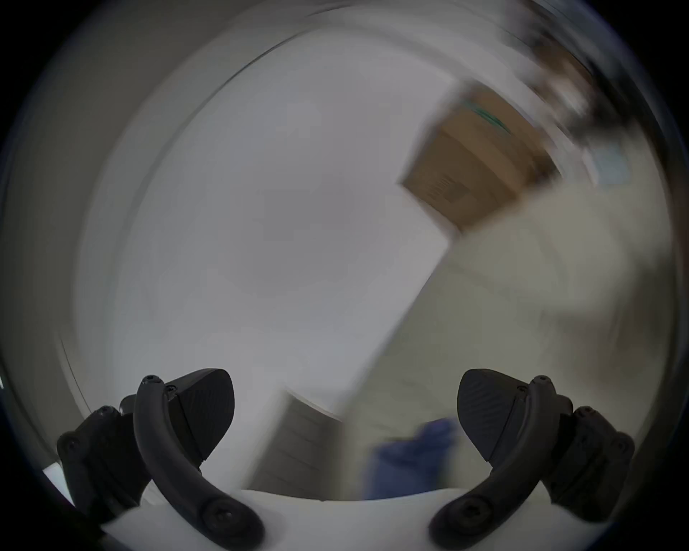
Q1. I want to know how far the spot at (x=240, y=368) is from the camera. Give it in feet.
A1. 4.1

Q2. what is distance of the spot at (x=352, y=189) to the camera
Give it in feet.
A2. 4.0

Q3. How far away does the spot at (x=393, y=317) sit from the point where this was shot in feet?
A3. 3.9

Q4. Estimate how far from the lens the spot at (x=357, y=111) is. Give it in feet.
A4. 3.9

